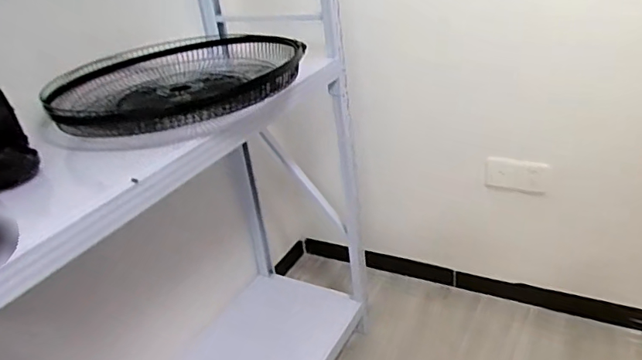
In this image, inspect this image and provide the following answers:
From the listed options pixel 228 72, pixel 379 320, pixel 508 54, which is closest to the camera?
pixel 228 72

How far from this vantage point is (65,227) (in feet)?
2.26

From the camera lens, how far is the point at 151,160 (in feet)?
2.71

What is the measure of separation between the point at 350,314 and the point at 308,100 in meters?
0.72

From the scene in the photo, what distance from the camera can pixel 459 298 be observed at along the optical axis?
1759mm

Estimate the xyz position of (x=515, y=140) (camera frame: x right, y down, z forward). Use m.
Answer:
(0.600, -0.120, 1.577)

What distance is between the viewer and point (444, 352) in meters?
1.56

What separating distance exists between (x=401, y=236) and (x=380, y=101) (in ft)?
1.46

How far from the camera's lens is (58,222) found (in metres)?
0.69

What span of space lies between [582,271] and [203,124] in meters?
1.30

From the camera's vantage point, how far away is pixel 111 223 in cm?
76.0

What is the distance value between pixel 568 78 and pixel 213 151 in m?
1.12

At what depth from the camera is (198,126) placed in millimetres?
892

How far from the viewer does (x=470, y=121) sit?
158.4cm

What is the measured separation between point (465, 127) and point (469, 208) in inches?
10.38

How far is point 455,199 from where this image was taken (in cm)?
163.3

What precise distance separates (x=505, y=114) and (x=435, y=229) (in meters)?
0.42

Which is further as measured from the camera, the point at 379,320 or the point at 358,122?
the point at 379,320

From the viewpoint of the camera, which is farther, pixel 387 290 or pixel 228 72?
pixel 387 290

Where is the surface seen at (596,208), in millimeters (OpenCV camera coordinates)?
(841, 86, 1560)

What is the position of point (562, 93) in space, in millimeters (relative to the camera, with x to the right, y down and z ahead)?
(720, -259, 1525)

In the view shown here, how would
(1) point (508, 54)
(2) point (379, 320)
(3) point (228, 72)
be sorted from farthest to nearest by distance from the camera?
(2) point (379, 320) → (1) point (508, 54) → (3) point (228, 72)

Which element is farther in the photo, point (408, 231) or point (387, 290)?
point (387, 290)
